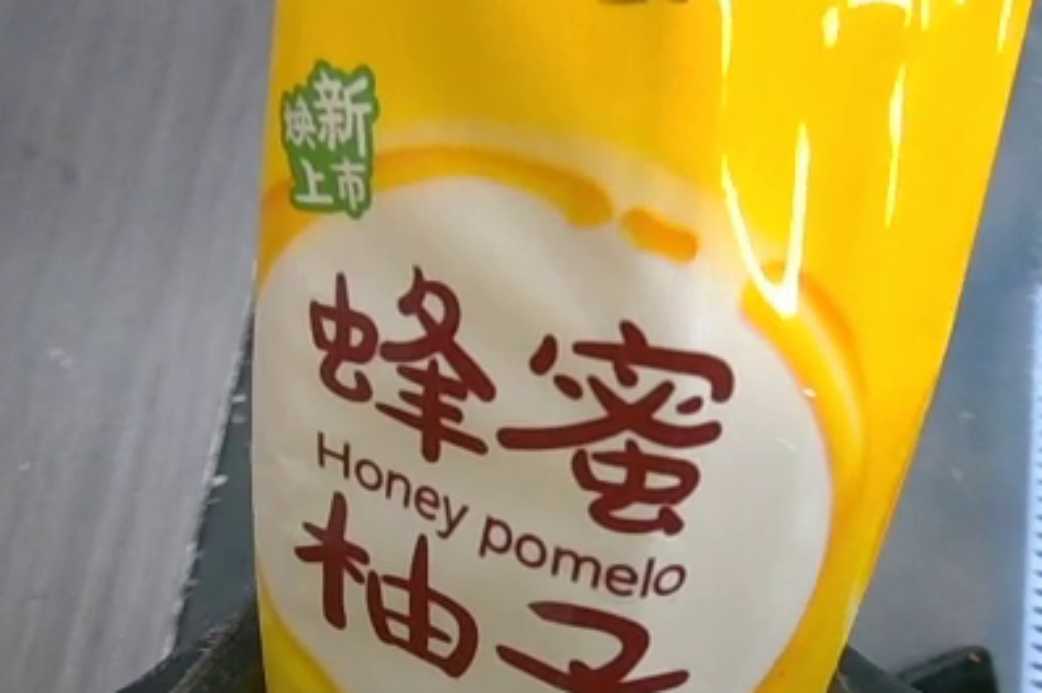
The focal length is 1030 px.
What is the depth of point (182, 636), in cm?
34.7
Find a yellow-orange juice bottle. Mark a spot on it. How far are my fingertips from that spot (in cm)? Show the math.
Where the fingertips would meet: at (522, 612), depth ≈ 14.9 cm
Yellow-orange juice bottle: at (633, 124), depth ≈ 6.4 cm
Forward = object depth - fingertip depth = 6.4 - 14.9 = -8.5 cm
Right of the fingertips ≈ 0.9 cm
Down from the fingertips ≈ -4.1 cm
Distance = √(forward² + right² + down²) = √((-8.5)² + 0.9² + (-4.1)²) = 9.5 cm
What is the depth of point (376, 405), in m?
0.08
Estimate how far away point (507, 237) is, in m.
0.07
